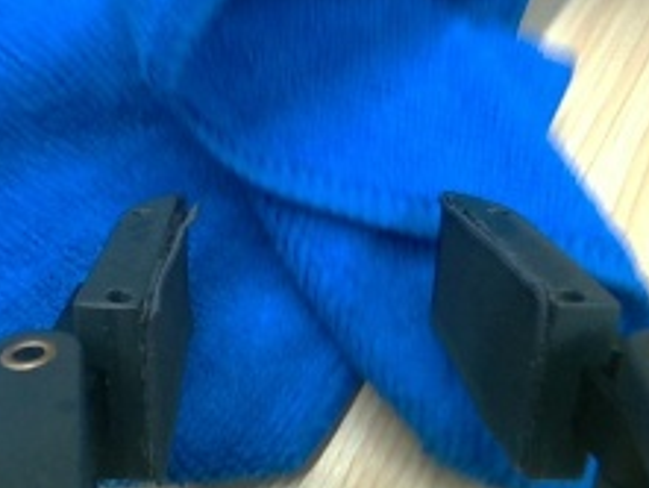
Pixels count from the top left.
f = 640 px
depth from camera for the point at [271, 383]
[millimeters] 97mm
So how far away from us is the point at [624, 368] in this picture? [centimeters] 6.9cm
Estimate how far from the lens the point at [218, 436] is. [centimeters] 9.3cm
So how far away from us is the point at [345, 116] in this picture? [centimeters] 11.3cm
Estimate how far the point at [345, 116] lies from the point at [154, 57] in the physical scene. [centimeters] 3.6cm
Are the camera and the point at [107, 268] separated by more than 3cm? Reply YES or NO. YES
